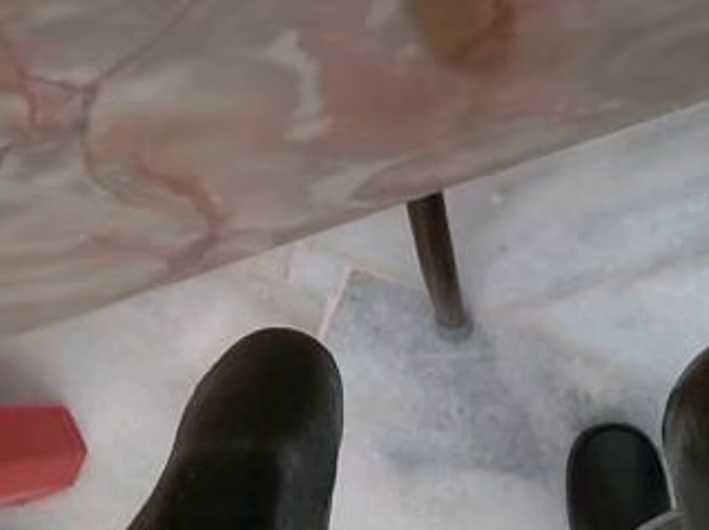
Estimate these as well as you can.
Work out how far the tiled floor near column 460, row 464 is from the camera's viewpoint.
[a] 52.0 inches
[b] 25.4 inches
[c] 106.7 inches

[b] 25.4 inches

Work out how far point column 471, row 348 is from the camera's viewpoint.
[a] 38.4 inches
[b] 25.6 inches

[b] 25.6 inches

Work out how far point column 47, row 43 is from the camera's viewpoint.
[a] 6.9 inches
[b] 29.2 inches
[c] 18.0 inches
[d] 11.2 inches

[a] 6.9 inches

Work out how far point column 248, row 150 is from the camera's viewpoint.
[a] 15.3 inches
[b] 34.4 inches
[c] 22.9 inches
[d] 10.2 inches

[d] 10.2 inches

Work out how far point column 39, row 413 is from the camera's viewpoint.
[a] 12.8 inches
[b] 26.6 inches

[b] 26.6 inches

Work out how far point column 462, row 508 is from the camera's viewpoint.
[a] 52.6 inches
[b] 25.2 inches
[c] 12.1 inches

[b] 25.2 inches

